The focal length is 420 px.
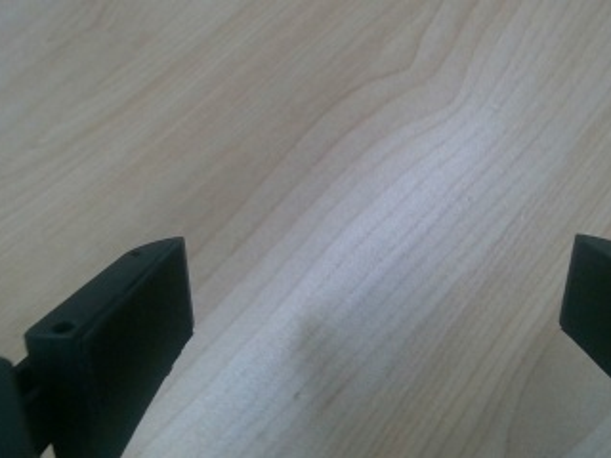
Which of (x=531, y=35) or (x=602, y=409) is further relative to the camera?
(x=531, y=35)

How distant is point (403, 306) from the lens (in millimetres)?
145

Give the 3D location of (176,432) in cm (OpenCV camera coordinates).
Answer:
(-4.5, 7.1, 14.8)

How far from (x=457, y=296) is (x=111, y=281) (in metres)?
0.111

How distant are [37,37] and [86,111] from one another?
0.206 feet

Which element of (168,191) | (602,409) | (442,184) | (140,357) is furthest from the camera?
(168,191)

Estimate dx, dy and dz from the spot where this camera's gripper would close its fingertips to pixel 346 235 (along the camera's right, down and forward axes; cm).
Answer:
(-0.1, -0.5, 4.4)

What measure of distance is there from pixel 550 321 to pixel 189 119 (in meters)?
0.165

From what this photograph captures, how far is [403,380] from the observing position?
5.41 inches

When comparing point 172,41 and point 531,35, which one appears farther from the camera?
point 172,41

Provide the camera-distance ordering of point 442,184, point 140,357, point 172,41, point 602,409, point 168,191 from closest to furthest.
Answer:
point 140,357 → point 602,409 → point 442,184 → point 168,191 → point 172,41

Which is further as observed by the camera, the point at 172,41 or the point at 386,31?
the point at 172,41

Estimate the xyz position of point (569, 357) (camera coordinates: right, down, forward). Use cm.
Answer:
(8.6, 4.2, 12.9)

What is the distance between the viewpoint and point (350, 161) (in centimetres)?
16.6

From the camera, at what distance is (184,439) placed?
0.480 ft

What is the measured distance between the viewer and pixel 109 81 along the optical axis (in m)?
0.205

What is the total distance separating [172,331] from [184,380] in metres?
0.076

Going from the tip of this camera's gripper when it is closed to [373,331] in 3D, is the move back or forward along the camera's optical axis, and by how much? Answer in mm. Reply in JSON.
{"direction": "forward", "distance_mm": 32}

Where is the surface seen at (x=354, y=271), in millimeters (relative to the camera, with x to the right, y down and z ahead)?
(18, 16, 152)

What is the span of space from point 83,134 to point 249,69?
0.083 meters

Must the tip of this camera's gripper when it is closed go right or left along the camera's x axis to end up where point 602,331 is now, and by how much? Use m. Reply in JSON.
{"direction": "right", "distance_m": 0.043}

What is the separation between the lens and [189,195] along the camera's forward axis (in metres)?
0.176

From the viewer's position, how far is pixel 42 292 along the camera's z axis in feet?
0.578

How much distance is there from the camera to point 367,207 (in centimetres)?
15.8

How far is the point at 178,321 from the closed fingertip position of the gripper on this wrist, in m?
0.051

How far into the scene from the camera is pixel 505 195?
0.149 metres

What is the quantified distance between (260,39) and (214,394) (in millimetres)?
155
